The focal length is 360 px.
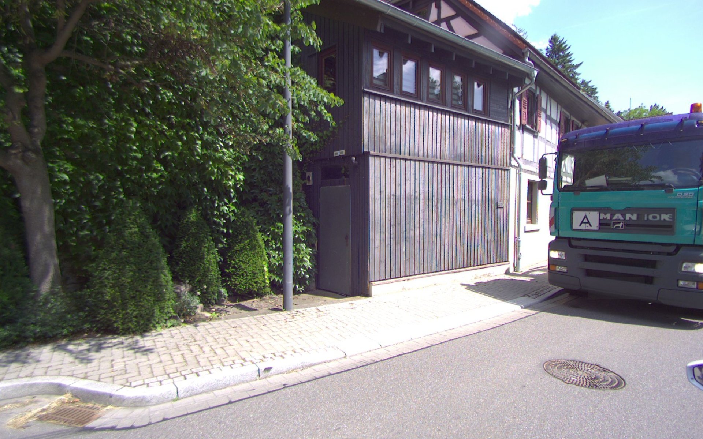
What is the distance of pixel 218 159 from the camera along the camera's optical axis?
6783mm

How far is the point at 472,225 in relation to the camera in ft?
27.3

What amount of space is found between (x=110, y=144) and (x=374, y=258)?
474 centimetres

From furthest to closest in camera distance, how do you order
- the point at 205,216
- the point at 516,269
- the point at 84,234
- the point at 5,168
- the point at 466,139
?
the point at 516,269 > the point at 466,139 > the point at 205,216 > the point at 84,234 > the point at 5,168

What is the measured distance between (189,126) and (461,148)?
5.68 metres

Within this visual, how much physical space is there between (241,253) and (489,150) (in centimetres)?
617

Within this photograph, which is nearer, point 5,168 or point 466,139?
point 5,168

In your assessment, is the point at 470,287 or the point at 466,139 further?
the point at 466,139

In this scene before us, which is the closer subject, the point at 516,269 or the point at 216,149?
the point at 216,149

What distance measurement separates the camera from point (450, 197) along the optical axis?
7777 mm

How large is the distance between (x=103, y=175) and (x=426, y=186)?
5690 mm

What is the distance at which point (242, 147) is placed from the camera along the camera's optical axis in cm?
624

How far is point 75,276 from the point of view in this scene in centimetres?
551

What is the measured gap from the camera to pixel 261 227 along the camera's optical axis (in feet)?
22.6

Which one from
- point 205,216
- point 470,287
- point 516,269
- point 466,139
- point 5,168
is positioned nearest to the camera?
point 5,168

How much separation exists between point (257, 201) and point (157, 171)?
1.81 meters

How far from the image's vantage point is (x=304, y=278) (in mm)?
7115

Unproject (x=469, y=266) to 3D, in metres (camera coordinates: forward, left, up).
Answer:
(8.16, -2.62, -0.95)

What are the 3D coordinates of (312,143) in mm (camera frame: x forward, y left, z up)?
(7241, 837, 1509)

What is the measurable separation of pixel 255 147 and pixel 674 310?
8005 mm

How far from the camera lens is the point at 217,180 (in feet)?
21.9

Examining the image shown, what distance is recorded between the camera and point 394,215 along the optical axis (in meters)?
6.83

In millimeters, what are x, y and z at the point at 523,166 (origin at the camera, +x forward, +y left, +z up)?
(10267, -4819, 1532)
